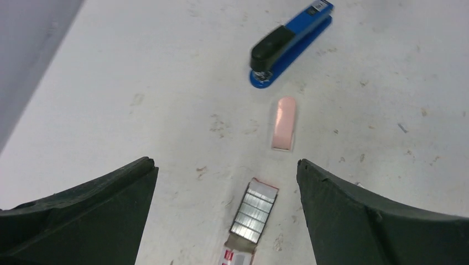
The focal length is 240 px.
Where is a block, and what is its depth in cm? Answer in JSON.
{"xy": [283, 124], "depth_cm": 32.1}
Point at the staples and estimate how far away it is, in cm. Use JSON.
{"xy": [255, 212], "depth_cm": 29.7}
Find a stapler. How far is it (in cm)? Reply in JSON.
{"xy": [288, 41], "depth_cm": 29.8}
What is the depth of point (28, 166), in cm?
38.6
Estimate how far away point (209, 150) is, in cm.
33.7
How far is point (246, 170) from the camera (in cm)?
31.9
